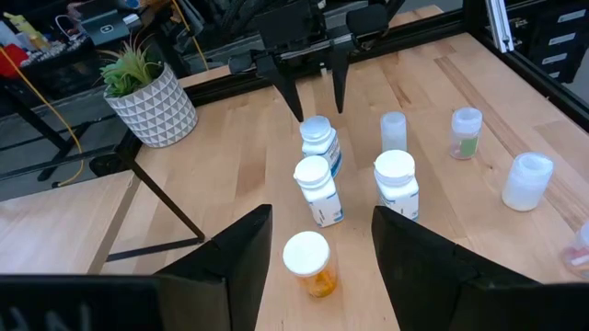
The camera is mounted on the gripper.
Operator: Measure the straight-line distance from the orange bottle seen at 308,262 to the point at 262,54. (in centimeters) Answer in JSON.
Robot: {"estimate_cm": 24}
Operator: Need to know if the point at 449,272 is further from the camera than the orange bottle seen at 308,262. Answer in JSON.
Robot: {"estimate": false}
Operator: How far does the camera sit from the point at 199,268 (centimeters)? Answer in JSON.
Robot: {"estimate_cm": 6}
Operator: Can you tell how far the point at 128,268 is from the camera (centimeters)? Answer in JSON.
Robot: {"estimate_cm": 42}
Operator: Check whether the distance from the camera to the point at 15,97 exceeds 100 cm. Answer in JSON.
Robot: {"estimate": true}
